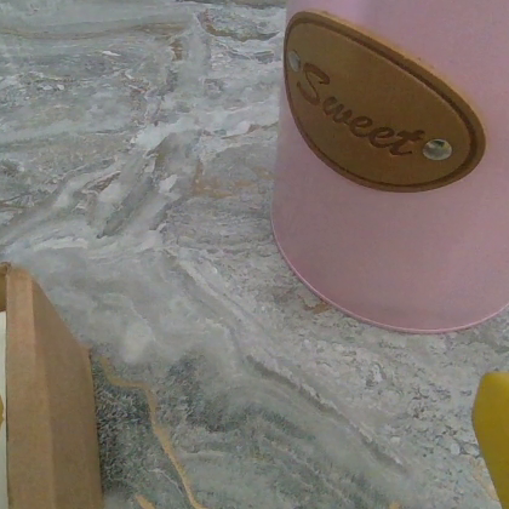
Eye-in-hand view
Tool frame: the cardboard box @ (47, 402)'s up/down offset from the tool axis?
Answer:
Down 1.1 cm.
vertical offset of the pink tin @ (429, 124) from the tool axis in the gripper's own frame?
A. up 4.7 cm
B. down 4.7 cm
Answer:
A
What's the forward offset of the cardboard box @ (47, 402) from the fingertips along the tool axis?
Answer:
0.9 cm.
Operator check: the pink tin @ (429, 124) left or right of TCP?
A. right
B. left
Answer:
A
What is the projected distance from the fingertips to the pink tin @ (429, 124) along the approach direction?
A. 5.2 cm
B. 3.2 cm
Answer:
B
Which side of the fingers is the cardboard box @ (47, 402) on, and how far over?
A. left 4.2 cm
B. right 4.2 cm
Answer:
A
